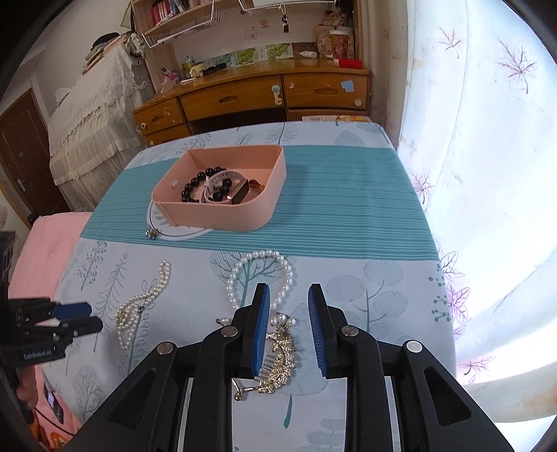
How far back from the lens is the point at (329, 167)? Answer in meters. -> That's 0.318 meters.
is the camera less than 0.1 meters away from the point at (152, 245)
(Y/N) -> N
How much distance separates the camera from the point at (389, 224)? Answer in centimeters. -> Looks like 24.1 centimeters.
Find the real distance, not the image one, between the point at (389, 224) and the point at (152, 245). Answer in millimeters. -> roughly 324 millimeters
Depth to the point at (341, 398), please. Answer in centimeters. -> It's about 14.1 centimeters away.
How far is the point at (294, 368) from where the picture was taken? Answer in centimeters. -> 16.2 centimeters, roughly.
